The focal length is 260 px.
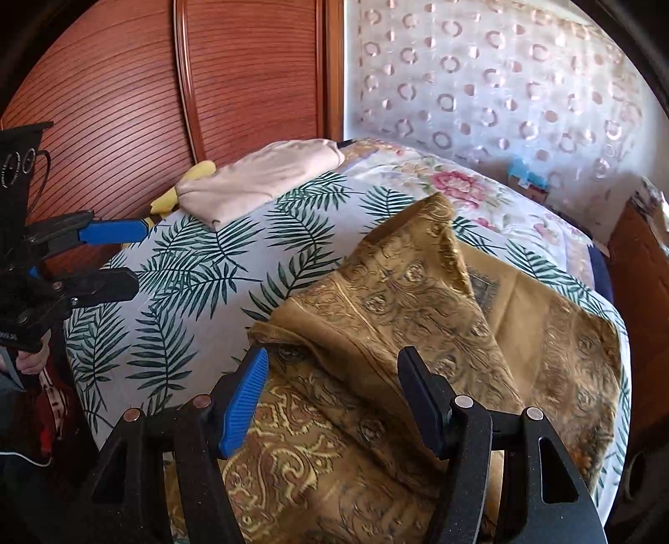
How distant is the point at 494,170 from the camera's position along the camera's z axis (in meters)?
1.389

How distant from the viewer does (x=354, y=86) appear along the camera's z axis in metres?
1.622

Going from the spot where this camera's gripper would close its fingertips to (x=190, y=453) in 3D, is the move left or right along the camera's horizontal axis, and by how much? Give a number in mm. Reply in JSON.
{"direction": "left", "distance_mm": 38}

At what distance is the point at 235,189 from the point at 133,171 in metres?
0.622

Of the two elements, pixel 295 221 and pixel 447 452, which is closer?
pixel 447 452

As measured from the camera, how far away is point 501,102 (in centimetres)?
106.1

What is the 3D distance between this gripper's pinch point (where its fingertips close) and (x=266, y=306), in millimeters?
112

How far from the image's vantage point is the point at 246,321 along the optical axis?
21.2cm

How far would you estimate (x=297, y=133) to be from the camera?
1.065 metres

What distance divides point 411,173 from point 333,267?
872 mm

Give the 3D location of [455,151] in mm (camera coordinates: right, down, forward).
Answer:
(861, -939, 1501)

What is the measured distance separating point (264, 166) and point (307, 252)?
0.184 m

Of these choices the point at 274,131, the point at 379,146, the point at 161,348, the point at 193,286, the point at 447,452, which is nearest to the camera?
the point at 447,452

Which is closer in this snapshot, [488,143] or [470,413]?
[470,413]

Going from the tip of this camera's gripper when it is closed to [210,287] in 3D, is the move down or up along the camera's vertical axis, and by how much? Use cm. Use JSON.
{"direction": "up", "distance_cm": 3.4}

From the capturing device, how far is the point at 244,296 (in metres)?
0.231

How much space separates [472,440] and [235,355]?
0.586ft

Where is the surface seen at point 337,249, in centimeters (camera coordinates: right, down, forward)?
(0.5, -3.8, 27.2)

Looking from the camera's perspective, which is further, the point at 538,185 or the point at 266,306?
the point at 538,185

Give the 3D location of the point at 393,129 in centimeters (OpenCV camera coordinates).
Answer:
(46.6, -119.1, 170.0)

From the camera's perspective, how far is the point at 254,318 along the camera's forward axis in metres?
0.214

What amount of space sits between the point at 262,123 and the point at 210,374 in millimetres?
1043

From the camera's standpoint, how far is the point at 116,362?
0.577ft

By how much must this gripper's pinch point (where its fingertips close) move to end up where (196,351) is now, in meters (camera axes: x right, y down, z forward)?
(-0.115, 0.019, 0.062)

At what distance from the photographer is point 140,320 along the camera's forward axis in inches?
8.26

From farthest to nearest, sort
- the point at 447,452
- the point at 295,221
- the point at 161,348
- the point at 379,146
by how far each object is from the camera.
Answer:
the point at 379,146 > the point at 295,221 > the point at 161,348 > the point at 447,452

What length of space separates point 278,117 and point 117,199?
731 millimetres
